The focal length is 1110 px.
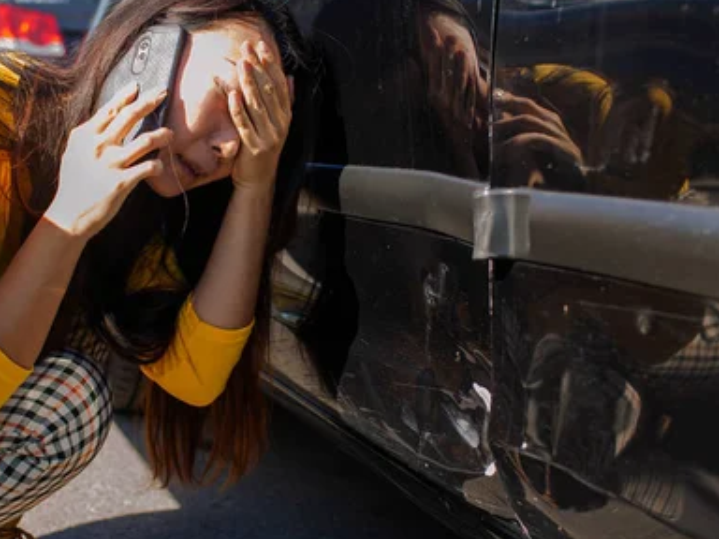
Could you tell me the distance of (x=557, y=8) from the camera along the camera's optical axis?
3.40 feet

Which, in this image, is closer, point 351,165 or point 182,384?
point 351,165

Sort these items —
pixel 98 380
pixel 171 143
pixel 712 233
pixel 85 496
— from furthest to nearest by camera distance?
pixel 85 496 > pixel 98 380 > pixel 171 143 > pixel 712 233

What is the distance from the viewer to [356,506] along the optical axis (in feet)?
7.52

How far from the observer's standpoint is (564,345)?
3.41 feet

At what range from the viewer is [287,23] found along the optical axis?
1.45m

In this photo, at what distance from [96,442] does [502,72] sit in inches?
32.5

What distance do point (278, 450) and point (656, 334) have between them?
1772mm

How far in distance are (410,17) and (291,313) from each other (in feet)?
1.70

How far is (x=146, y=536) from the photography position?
2.12 metres

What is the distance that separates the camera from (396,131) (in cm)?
130

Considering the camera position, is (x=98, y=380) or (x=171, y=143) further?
(x=98, y=380)

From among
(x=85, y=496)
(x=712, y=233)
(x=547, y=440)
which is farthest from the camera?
(x=85, y=496)

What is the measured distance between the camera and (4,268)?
4.82ft

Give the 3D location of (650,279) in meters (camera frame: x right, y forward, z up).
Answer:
(0.24, 0.94, -0.01)

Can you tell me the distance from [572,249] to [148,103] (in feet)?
1.79

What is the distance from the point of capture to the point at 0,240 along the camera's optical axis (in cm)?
145

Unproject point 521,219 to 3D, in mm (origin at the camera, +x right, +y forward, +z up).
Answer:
(153, 1073, 47)

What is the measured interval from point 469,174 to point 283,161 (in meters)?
0.43

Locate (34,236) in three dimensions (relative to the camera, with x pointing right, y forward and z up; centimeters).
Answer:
(-40, 136, 4)

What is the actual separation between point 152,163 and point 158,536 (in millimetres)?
1053

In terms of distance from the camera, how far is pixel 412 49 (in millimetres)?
1254

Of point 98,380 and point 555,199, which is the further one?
point 98,380
